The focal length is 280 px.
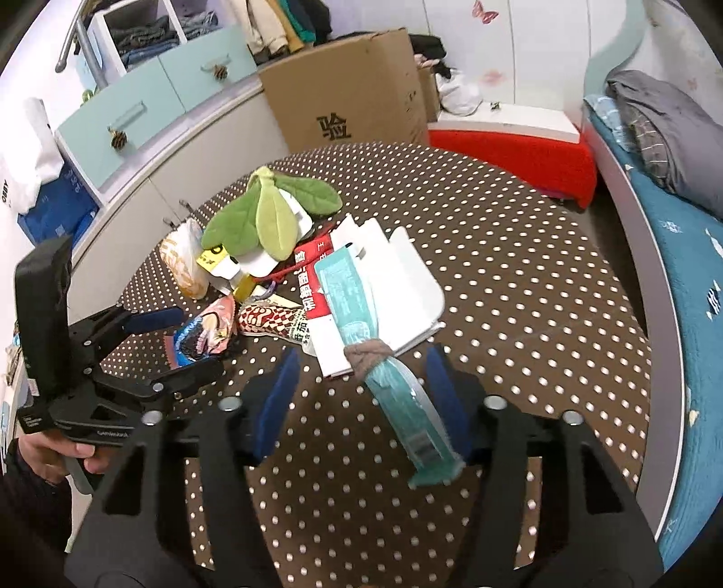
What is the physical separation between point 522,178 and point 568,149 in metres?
0.267

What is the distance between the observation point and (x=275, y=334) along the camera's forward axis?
7.04 inches

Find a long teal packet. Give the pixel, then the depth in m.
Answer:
(407, 407), 0.118 m

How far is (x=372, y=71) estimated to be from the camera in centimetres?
61.7

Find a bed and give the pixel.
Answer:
(678,253)

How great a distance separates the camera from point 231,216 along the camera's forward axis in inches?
7.65

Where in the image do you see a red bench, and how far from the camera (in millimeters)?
(511, 154), 971 millimeters

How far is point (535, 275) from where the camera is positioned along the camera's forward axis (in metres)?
0.161

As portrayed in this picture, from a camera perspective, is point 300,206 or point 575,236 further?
point 300,206

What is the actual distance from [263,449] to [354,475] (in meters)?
0.084

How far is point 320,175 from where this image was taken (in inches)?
12.28

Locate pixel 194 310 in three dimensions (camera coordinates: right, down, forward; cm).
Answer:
(-15.8, 2.9, 22.6)

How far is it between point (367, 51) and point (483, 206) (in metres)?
0.654

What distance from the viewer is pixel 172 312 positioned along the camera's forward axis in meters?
0.206

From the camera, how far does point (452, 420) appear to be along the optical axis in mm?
79

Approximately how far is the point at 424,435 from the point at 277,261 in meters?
0.159

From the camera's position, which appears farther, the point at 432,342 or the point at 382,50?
the point at 382,50

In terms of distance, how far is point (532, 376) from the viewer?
4.93 inches

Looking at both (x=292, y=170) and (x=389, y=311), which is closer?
(x=389, y=311)

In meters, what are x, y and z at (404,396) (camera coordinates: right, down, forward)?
(0.019, 0.054, 0.120)
